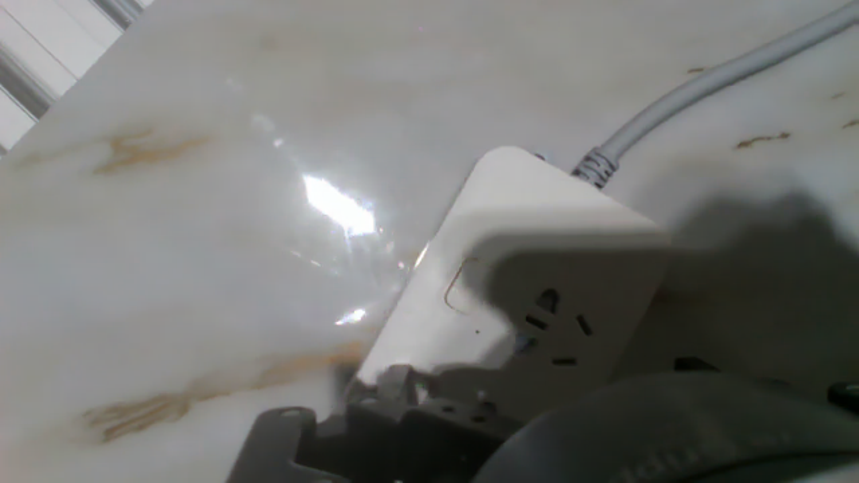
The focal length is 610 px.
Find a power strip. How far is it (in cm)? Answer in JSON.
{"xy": [520, 309], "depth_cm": 19.8}
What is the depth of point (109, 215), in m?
0.217
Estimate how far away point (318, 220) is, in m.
0.221
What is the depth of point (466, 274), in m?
0.196
